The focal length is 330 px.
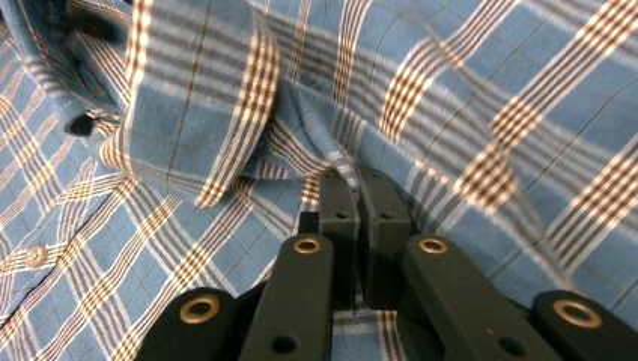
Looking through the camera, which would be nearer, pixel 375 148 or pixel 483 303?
pixel 483 303

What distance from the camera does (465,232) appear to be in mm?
87

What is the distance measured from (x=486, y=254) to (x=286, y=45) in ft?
0.44

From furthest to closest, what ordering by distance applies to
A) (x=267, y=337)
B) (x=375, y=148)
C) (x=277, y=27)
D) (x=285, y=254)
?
(x=277, y=27) > (x=375, y=148) > (x=285, y=254) > (x=267, y=337)

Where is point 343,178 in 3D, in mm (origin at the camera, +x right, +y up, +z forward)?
(8, 1, 107)

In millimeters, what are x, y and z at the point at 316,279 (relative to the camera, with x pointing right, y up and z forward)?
(0, -19, 62)

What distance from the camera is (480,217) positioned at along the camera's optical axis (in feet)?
0.28

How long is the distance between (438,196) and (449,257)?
28 millimetres

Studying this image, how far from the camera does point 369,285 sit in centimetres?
8.3

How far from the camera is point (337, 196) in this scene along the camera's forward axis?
9.3cm

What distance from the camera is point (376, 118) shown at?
0.391 ft

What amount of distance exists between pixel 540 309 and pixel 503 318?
0.01 m

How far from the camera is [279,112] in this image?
5.08 inches

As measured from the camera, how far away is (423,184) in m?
0.10

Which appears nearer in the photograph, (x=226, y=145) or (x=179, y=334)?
(x=179, y=334)

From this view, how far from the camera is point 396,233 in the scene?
7.8cm

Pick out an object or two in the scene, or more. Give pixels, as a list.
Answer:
- collar [194, 112]
